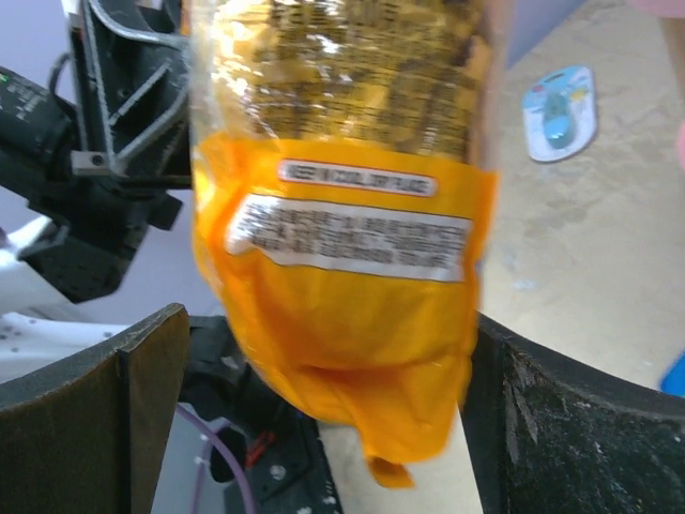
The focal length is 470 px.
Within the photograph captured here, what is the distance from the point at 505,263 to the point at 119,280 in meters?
0.348

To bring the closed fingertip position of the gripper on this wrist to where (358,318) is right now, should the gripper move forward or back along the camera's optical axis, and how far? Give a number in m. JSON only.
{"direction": "back", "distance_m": 0.058}

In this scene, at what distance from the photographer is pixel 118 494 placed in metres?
0.094

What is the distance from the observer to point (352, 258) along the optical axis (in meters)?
0.088

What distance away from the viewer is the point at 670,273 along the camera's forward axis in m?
0.355

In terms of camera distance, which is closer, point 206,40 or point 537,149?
point 206,40

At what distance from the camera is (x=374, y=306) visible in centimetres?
9.0

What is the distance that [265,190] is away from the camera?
0.088m

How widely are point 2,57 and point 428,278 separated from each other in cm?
67.7

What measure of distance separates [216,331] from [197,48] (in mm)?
389

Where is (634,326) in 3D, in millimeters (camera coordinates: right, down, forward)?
(214, 51, 348)

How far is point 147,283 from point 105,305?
0.238 ft

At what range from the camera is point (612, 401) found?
0.072 meters

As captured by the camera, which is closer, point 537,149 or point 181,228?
point 537,149

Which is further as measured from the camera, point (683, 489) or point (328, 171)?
point (328, 171)

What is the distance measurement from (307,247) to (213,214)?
0.022m

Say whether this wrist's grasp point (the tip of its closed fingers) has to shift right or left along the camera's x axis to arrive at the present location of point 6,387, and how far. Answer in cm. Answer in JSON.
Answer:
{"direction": "left", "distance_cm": 5.2}

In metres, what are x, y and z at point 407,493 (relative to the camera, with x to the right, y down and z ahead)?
(0.052, 0.192, 0.376)

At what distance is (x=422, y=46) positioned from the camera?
0.087 meters

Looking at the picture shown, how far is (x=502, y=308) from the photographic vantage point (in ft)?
1.411

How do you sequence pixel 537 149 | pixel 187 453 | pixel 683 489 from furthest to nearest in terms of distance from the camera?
1. pixel 187 453
2. pixel 537 149
3. pixel 683 489

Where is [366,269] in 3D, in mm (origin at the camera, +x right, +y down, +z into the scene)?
(4, 2, 88)

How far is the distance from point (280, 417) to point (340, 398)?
437mm

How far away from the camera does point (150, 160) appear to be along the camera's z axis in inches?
7.99

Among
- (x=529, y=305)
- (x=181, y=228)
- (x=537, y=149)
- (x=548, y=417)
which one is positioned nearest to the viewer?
(x=548, y=417)

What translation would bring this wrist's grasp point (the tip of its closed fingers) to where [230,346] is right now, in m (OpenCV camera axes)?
(-0.103, 0.071, 0.305)

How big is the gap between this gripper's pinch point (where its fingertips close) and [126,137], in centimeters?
12.8
